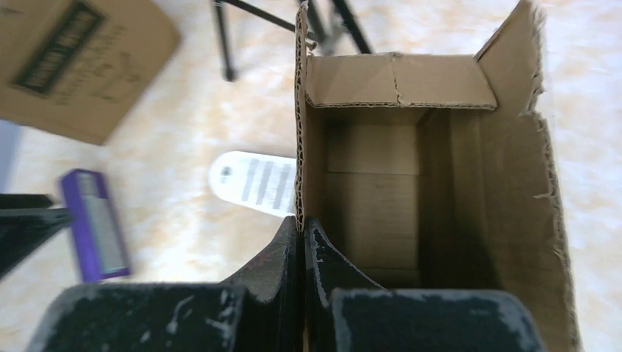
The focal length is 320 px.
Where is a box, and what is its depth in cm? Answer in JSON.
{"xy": [465, 133], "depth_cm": 19.6}
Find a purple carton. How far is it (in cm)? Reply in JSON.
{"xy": [96, 229], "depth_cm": 46.2}
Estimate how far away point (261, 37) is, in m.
0.49
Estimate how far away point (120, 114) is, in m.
0.53
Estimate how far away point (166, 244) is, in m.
0.47
